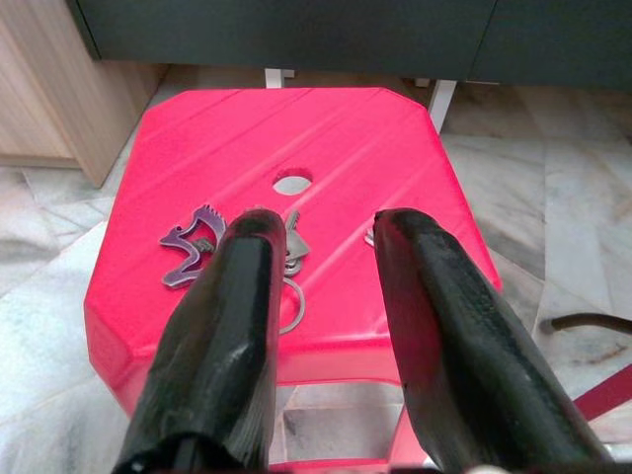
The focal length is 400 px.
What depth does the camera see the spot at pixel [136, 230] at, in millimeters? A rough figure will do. Roughly 277mm from the viewpoint.
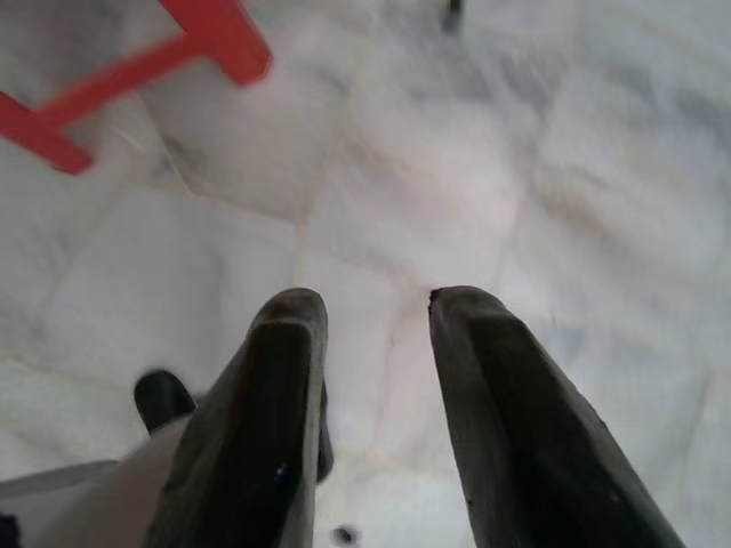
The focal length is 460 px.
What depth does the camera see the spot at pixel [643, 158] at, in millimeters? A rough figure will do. Roughly 643mm from the viewpoint.
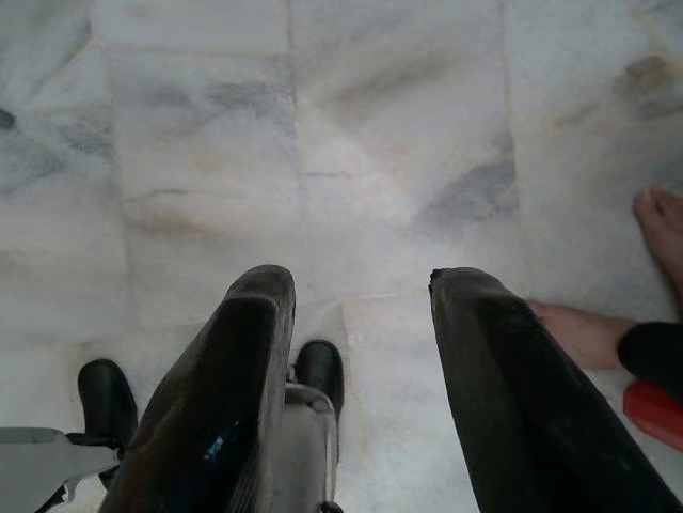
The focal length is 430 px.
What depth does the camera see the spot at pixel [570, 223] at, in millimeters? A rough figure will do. Roughly 632mm from the viewpoint.
